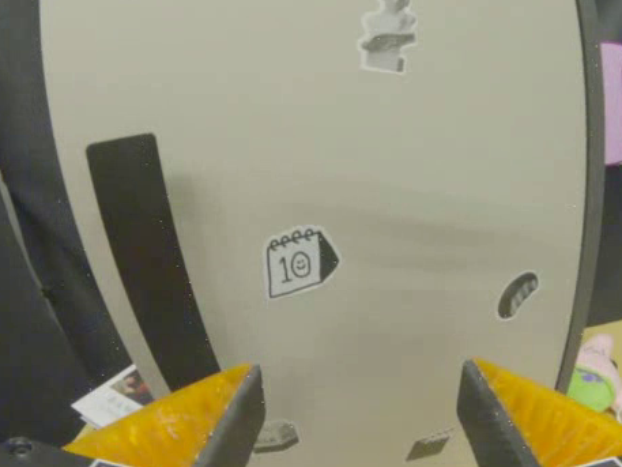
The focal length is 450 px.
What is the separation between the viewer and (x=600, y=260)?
0.926 meters

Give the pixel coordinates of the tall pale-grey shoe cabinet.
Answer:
[336,151]

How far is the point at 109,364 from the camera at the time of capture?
1.054 meters

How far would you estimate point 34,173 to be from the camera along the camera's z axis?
0.888 metres

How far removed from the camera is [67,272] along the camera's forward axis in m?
0.966

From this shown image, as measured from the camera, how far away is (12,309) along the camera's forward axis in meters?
0.873

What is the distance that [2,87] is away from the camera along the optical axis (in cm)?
81.0

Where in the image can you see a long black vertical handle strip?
(147, 253)

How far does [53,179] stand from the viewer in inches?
35.19

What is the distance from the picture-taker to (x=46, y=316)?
3.179ft
